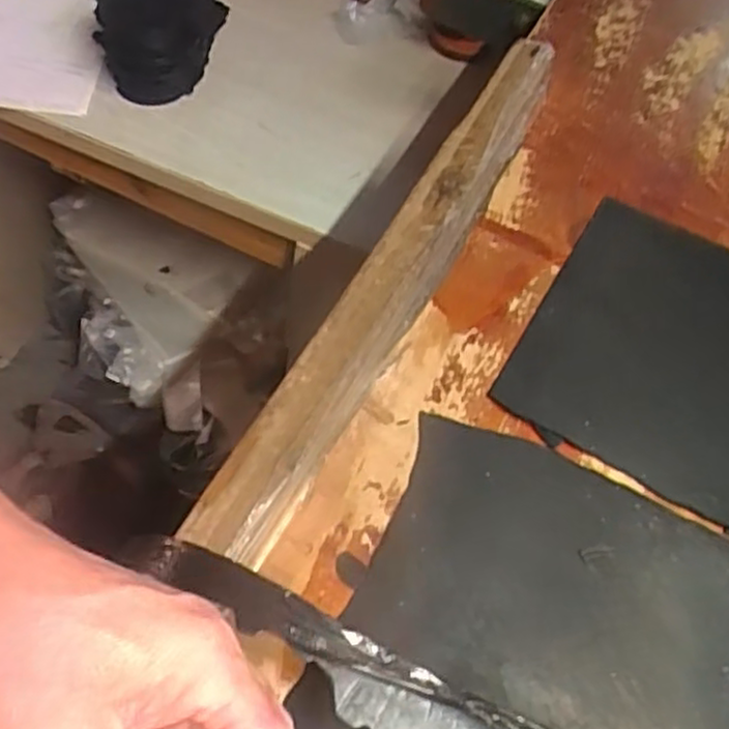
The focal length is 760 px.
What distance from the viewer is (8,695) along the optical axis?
20.6 cm

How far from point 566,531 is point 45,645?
260mm

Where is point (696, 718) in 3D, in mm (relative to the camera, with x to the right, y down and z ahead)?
(150, 159, 343)

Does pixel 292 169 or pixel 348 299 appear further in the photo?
pixel 292 169

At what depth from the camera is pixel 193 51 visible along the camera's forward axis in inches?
32.12

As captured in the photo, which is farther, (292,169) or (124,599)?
(292,169)

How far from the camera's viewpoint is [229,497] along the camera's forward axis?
1.163ft

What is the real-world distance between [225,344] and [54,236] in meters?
0.422

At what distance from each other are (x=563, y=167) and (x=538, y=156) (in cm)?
2.0

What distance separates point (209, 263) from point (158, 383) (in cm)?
22.8

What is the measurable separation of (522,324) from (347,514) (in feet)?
0.550

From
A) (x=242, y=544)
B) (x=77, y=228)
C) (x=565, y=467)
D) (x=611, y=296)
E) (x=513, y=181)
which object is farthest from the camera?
(x=77, y=228)

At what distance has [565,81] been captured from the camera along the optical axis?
24.33 inches

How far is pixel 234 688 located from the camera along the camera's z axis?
234mm

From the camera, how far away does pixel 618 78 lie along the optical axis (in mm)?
633

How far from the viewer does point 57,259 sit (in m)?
1.403

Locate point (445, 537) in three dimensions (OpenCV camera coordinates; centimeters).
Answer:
(4.0, 8.6, 37.7)

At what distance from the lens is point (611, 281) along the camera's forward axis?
0.491 m

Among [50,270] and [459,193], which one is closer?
[459,193]

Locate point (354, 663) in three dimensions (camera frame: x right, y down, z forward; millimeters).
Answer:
(-4, 120, 304)

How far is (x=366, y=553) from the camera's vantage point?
0.371m

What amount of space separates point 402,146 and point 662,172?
1.143ft

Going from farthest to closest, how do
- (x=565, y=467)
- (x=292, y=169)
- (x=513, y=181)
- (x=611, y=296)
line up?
(x=292, y=169), (x=513, y=181), (x=611, y=296), (x=565, y=467)
